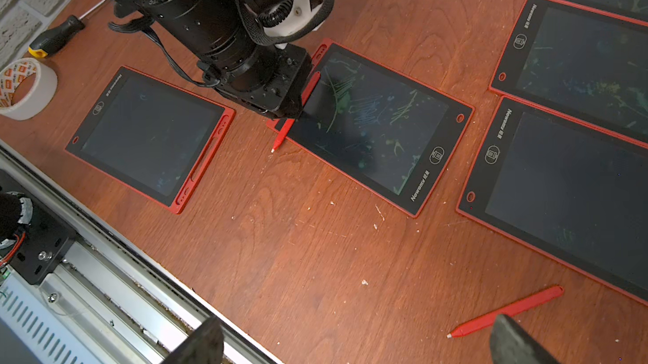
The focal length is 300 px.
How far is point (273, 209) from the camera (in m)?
0.346
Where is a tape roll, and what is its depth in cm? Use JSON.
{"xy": [22, 68], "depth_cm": 45.1}
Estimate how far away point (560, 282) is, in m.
0.288
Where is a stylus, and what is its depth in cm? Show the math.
Location: (534, 300)
Opposite edges: (447, 337), (562, 288)
Size in the image = sqrt((562 - 447)^2 + (337 - 288)^2) = 125 px
True size: about 11.8 cm
Depth = focal length * true size / size in the image = 300 * 11.8 / 125 = 28.3 cm
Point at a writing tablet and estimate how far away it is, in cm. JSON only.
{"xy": [634, 79], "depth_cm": 33.7}
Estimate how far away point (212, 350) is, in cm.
8.0
